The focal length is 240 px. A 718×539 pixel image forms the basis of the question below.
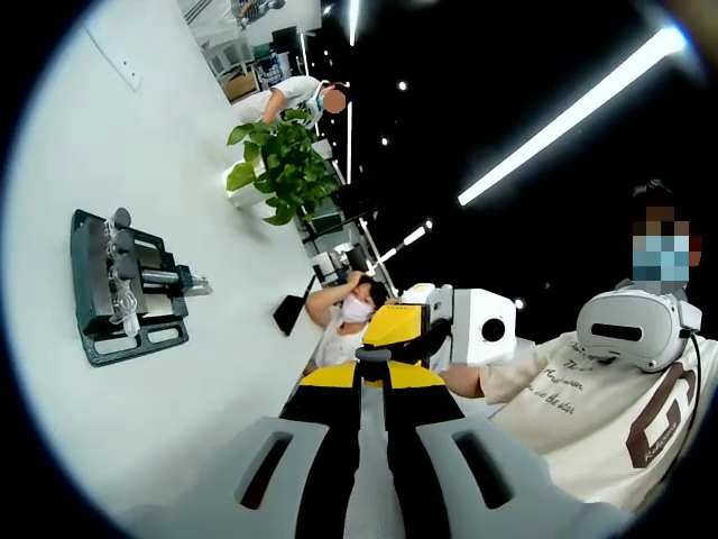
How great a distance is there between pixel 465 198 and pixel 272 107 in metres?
2.568

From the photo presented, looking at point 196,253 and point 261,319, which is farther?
point 261,319

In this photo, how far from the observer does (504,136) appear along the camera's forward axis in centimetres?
234.0

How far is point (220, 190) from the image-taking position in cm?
51.6

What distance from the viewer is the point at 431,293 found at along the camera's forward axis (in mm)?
180

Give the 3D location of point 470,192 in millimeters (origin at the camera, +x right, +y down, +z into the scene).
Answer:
(1331, -868, 2748)

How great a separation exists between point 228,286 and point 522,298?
391.8 centimetres

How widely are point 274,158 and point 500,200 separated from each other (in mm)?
3232

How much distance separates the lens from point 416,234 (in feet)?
16.244

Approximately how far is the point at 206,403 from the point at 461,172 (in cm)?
388.2

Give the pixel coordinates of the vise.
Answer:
(99, 338)

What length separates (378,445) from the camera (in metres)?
0.286

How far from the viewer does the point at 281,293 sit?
72.9 cm

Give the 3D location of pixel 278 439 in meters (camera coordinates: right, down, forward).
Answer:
(-0.027, 0.054, 0.052)

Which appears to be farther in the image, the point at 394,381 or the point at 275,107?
the point at 275,107

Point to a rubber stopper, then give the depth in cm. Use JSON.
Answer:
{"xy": [370, 356], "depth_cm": 11.3}

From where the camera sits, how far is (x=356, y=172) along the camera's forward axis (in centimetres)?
603.9

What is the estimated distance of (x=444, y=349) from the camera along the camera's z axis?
0.200 m
